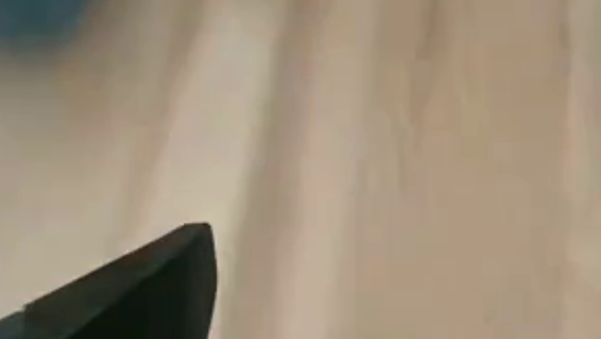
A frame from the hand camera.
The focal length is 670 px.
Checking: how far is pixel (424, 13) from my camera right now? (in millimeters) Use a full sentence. From the lens, pixel (424, 13) is about 327 millimeters away.
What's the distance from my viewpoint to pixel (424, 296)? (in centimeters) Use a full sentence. Pixel (424, 296) sits 27.9 centimeters from the camera.
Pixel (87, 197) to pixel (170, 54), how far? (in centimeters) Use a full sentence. From pixel (87, 197) to pixel (170, 54) it is 7.7 centimeters.
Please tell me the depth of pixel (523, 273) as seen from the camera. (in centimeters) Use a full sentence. The distance between the lens and pixel (523, 273) is 27.8 centimeters.
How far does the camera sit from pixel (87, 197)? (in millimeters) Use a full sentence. Measured from the camera, pixel (87, 197) is 307 millimeters away.
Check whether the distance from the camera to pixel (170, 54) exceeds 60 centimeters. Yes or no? no
